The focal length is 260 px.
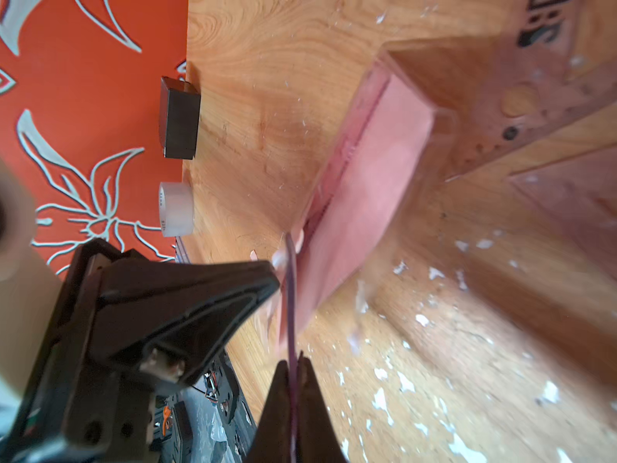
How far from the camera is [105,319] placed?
0.10 meters

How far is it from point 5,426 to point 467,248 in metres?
0.19

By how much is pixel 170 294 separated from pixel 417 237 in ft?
0.39

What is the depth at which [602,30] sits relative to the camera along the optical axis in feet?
0.26

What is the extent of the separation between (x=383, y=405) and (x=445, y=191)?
114 millimetres

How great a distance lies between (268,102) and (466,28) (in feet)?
0.53

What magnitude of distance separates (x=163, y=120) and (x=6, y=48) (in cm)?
23.0

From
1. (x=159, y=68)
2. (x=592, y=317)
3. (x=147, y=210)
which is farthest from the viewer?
(x=147, y=210)

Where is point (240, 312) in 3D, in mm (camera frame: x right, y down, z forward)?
(-38, 41, 141)

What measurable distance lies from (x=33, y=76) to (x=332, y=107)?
511 mm

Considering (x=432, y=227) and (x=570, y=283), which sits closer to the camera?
(x=570, y=283)

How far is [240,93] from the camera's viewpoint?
272mm

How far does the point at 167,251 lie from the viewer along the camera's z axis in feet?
2.04

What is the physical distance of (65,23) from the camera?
36.9cm

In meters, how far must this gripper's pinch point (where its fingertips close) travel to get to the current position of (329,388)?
0.11

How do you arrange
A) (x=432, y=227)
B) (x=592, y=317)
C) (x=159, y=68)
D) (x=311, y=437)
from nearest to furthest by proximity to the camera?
(x=311, y=437), (x=592, y=317), (x=432, y=227), (x=159, y=68)

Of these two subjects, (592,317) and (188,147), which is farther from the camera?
(188,147)

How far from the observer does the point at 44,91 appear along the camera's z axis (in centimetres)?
38.5

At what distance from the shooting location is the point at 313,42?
0.17m

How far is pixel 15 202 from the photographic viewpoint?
0.08m

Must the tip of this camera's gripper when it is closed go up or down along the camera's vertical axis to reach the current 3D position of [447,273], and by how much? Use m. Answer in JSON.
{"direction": "up", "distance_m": 0.031}

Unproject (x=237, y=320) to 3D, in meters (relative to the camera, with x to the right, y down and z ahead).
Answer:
(-0.040, 0.046, 0.144)

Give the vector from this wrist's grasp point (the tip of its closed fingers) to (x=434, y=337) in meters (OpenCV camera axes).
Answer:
(0.063, -0.003, 0.028)

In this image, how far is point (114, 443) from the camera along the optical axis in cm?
10.2

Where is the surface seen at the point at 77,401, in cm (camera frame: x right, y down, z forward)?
(-8.3, 5.7, 9.0)

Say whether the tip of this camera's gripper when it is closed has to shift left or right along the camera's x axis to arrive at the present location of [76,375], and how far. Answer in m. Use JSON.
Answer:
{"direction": "left", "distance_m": 0.081}

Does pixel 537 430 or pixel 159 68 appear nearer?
pixel 537 430
